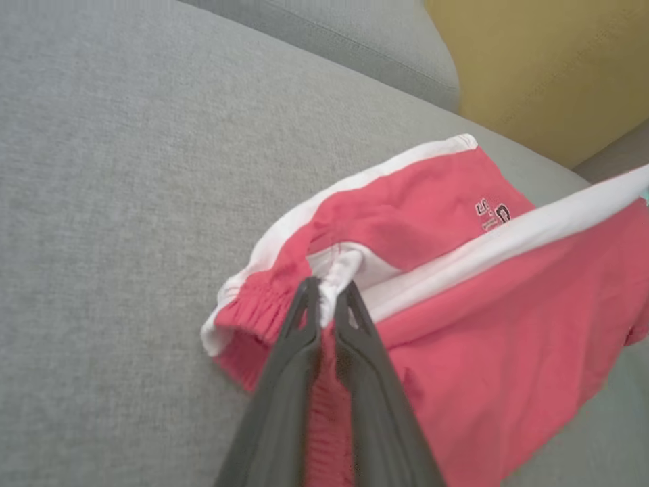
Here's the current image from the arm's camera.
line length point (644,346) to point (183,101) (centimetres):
45.5
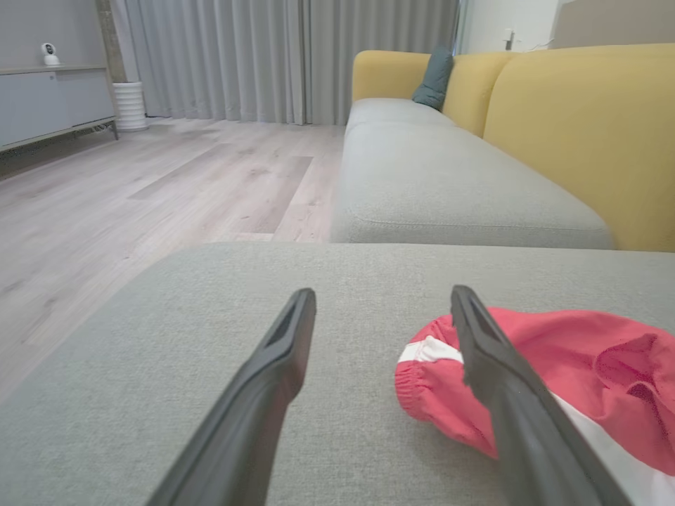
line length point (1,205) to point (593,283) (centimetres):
212.3
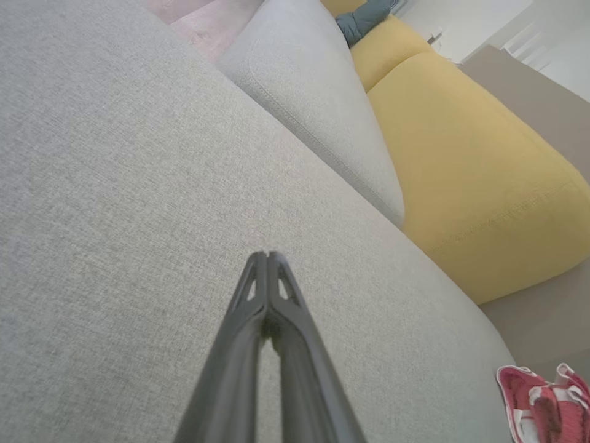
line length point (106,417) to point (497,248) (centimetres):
81.6
